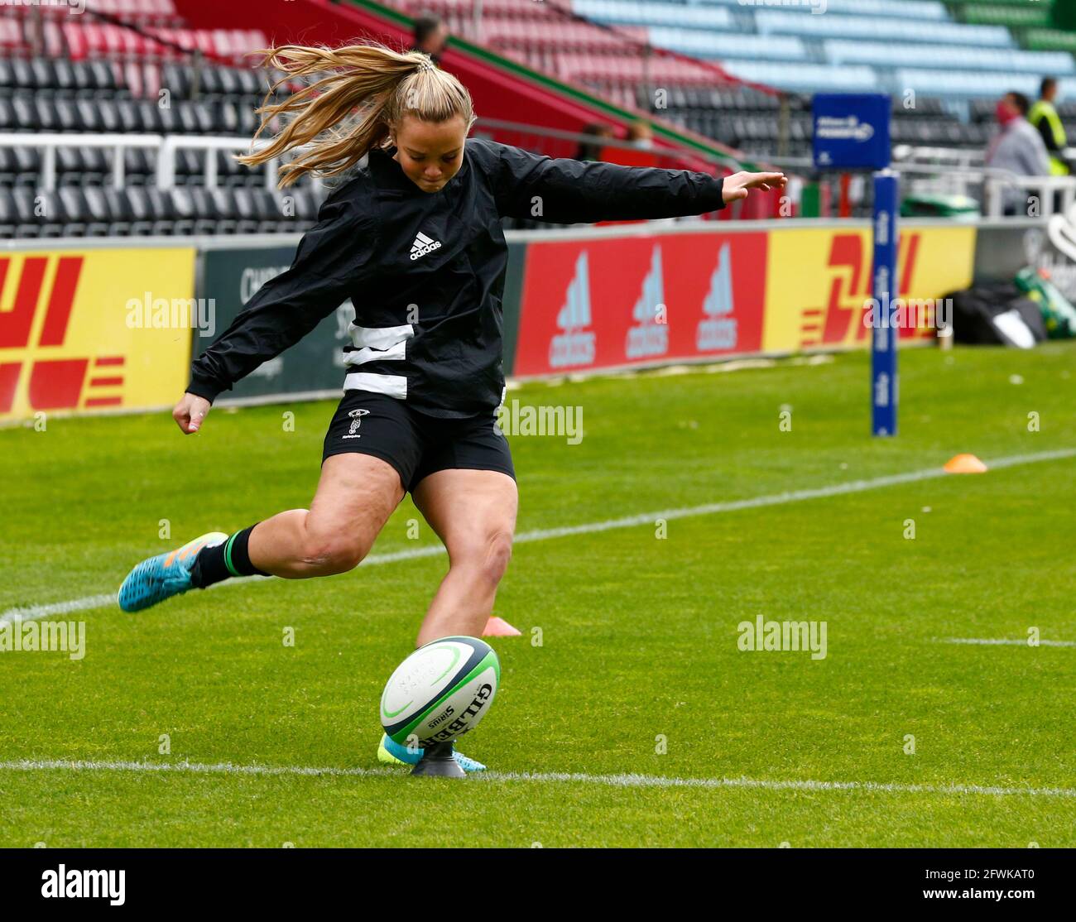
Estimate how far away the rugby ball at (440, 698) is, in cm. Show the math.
Endpoints: (382, 690), (497, 690)
Actual span ≈ 29.1 cm
Span in pixels = 497 − 382 = 115 px
Focal length ≈ 2070 px
Depth = focal length × actual span ÷ span in pixels = 2070 × 29.1 ÷ 115 = 523.8 cm
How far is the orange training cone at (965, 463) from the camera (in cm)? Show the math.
Endpoints: (943, 468), (987, 466)
Actual span ≈ 26.4 cm
Span in pixels = √((987 − 943)² + (468 − 466)²) = 44 px
Depth = focal length × actual span ÷ span in pixels = 2070 × 26.4 ÷ 44 = 1242.0 cm
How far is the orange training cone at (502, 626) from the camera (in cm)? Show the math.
Endpoints: (482, 631), (521, 633)
Actual span ≈ 14.2 cm
Span in pixels = √((521 − 482)² + (633 − 631)²) = 39 px
Depth = focal length × actual span ÷ span in pixels = 2070 × 14.2 ÷ 39 = 753.7 cm
